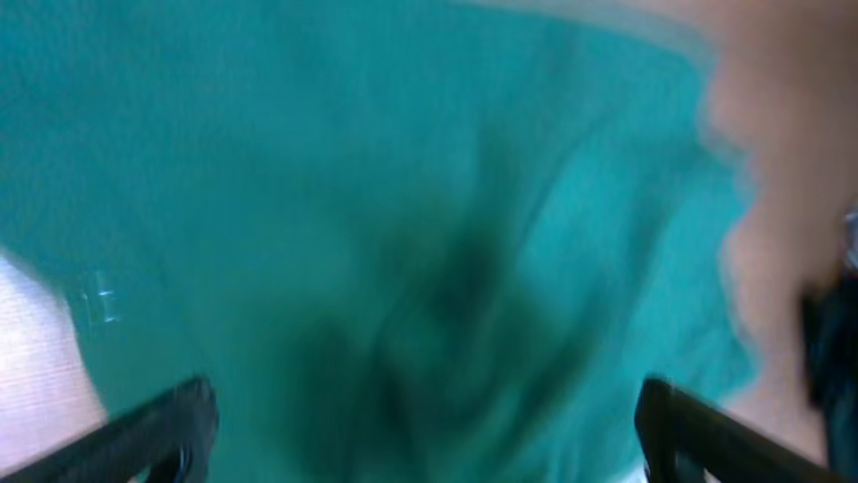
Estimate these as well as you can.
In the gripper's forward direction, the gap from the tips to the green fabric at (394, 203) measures 161 mm.
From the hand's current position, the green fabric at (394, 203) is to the left.
